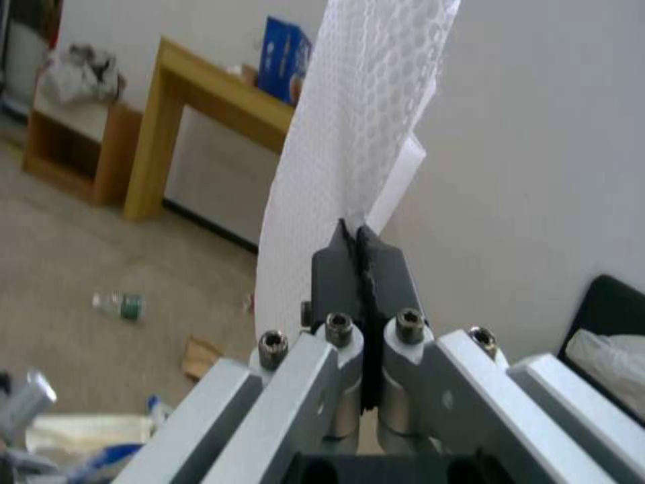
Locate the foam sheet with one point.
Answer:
[350, 135]

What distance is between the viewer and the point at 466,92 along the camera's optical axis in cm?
210.6

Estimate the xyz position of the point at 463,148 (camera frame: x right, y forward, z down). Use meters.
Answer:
(0.926, 2.163, -0.462)

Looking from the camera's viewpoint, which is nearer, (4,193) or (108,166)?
(4,193)

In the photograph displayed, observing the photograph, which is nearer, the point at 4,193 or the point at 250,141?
the point at 4,193

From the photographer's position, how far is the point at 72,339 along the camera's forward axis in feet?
3.274

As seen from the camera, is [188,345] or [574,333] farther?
[574,333]

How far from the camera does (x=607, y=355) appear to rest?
2036mm

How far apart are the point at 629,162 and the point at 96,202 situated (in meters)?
3.312

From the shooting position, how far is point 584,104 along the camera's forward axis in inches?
82.59

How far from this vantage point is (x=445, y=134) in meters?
2.152

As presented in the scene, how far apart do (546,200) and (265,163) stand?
1.920m

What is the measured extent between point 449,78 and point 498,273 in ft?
3.451

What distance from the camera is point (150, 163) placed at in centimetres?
189.1

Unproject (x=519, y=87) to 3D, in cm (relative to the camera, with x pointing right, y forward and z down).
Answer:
(126.1, 209.1, -74.6)

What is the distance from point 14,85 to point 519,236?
3.694 metres

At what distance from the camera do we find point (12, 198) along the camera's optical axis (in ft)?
4.948

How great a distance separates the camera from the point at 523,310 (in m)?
2.303
